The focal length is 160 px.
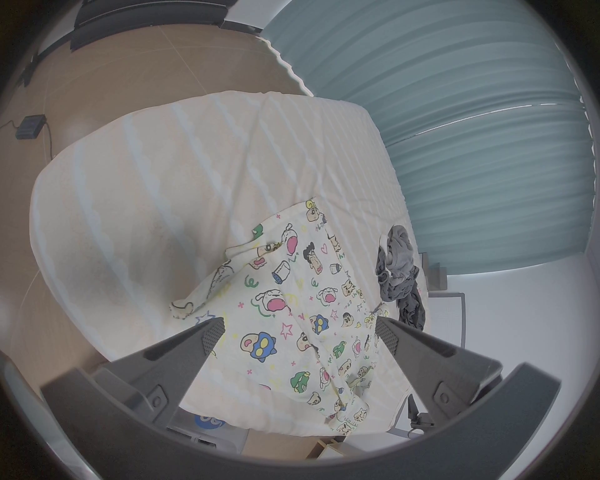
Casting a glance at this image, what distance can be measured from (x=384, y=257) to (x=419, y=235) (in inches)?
55.46

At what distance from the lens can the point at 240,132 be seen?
0.230m

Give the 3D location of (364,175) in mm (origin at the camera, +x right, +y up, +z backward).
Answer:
(253, 250, -576)

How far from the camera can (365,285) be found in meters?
0.449

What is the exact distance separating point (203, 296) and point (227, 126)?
253mm

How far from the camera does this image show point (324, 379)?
0.267 metres

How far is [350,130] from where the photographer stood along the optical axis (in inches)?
22.68

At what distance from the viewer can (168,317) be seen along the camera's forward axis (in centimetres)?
13.4

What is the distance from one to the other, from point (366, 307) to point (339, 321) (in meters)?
0.135

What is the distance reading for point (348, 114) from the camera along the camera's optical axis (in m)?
0.613

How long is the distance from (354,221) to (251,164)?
1.059 ft

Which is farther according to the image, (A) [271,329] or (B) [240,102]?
(B) [240,102]

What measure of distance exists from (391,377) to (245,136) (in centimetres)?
107.6

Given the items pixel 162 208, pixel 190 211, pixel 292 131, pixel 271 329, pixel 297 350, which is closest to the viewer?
pixel 162 208

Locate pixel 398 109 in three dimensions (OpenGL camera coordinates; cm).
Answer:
(77.5, 102.6, -92.3)

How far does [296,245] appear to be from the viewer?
27.4cm

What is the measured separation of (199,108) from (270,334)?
359mm

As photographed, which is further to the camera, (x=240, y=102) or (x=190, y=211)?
(x=240, y=102)

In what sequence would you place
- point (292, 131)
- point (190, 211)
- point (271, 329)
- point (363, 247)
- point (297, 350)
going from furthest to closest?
point (363, 247) > point (292, 131) > point (297, 350) > point (271, 329) > point (190, 211)

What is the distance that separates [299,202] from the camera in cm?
30.4

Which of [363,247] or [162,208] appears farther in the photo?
[363,247]

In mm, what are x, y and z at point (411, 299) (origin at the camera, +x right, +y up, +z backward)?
(515, -275, -628)

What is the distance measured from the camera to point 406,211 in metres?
1.086
